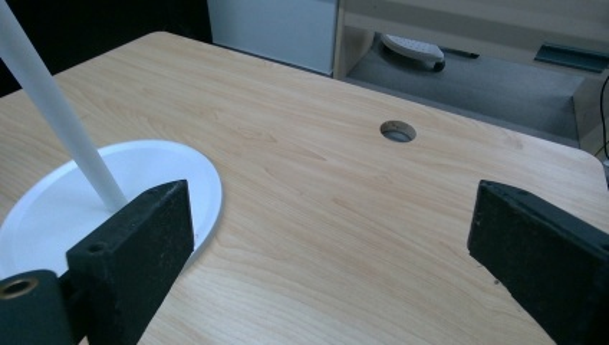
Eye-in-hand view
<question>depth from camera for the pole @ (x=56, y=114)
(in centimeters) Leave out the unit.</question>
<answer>22.9</answer>
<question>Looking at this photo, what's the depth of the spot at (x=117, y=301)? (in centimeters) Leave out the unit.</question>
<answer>6.0</answer>
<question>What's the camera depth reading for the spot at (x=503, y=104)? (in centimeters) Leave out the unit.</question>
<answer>153.0</answer>
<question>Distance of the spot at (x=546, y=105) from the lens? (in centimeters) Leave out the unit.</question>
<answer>153.1</answer>
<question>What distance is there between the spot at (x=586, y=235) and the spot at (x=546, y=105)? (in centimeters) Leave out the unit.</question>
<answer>189.0</answer>
